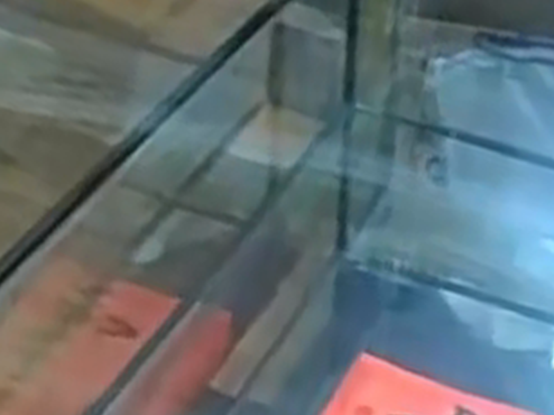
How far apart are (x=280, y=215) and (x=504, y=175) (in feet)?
0.81

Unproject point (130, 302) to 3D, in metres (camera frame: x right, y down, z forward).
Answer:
(-0.160, 0.106, 1.540)

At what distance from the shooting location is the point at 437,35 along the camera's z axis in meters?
1.45

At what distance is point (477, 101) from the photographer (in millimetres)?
1400

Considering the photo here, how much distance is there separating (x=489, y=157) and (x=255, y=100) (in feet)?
0.78

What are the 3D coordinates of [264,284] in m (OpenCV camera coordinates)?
(-0.013, 0.084, 1.493)

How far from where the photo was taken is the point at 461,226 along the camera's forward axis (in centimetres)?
139.0

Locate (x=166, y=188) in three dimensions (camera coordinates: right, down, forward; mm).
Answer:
(-113, -20, 1440)

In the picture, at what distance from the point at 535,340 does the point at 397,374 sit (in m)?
0.15

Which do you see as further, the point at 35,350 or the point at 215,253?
the point at 35,350

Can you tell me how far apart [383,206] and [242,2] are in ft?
1.02

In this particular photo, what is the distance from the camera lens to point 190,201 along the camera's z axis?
144.1 cm

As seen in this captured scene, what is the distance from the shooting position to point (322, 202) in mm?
1415

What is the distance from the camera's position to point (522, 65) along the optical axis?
1357 millimetres

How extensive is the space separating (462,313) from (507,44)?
28.2cm

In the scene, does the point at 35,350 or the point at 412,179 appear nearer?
the point at 412,179

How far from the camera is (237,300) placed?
1516 millimetres

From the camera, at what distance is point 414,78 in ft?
4.83

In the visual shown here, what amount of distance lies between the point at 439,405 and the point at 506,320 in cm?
11.8

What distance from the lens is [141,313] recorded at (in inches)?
60.65
